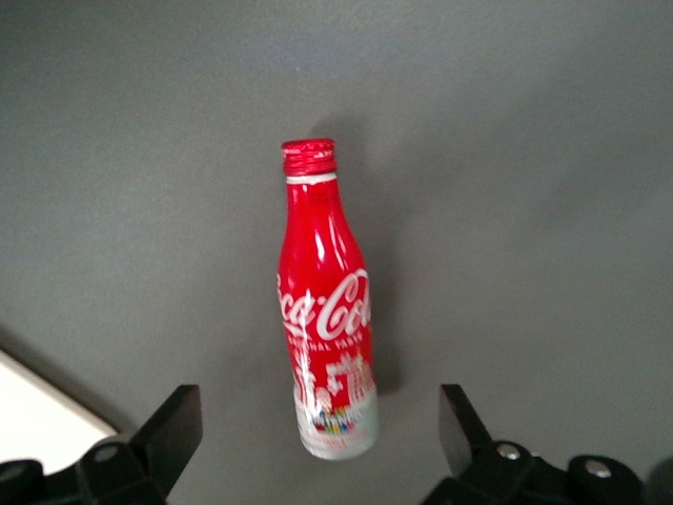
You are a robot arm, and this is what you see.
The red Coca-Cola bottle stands 0.061 metres high.
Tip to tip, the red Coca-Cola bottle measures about 0.177 metres.
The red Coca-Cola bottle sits 0.197 metres from the camera.
